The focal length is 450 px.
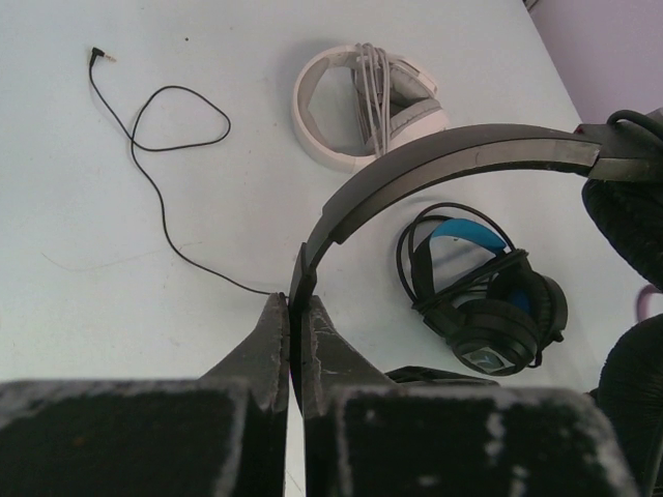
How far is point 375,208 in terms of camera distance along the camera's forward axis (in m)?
0.11

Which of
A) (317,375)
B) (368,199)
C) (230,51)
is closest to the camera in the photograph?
(317,375)

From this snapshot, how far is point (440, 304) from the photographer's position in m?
0.53

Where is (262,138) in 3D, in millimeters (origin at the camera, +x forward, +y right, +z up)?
(576, -90, 144)

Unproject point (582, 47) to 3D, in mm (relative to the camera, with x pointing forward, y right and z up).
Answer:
(843, 461, 371)

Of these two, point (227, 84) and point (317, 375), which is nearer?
point (317, 375)

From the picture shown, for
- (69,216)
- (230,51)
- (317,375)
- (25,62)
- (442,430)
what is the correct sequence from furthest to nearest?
(230,51), (25,62), (69,216), (317,375), (442,430)

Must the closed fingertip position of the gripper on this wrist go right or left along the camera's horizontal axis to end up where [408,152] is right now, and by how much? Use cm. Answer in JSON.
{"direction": "right", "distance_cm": 3.2}

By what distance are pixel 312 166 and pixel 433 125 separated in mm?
161

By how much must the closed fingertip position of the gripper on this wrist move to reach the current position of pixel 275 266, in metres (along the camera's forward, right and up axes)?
(0.378, -0.056, -0.003)

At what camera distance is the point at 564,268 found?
0.69 metres

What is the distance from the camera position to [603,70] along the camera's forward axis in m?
0.82

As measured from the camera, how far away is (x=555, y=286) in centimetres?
54.6

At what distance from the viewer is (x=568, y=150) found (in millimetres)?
112

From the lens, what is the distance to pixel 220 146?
0.55 metres

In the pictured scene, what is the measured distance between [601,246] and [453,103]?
332mm

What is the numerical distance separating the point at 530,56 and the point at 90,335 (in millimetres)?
852

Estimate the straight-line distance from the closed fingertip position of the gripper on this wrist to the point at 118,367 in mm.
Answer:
362

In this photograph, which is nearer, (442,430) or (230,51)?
(442,430)

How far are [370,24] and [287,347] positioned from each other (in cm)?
72.7

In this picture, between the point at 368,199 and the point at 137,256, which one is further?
the point at 137,256

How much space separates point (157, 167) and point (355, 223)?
45.8cm

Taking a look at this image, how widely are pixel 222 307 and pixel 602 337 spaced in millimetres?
557

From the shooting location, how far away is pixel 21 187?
0.45 m

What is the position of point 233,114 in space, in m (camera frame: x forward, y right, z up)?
(0.573, -0.128, 0.175)

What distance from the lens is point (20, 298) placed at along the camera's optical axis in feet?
1.37

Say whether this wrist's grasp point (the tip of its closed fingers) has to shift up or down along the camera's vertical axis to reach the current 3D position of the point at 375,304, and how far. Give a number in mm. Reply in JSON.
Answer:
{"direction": "down", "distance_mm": 52}
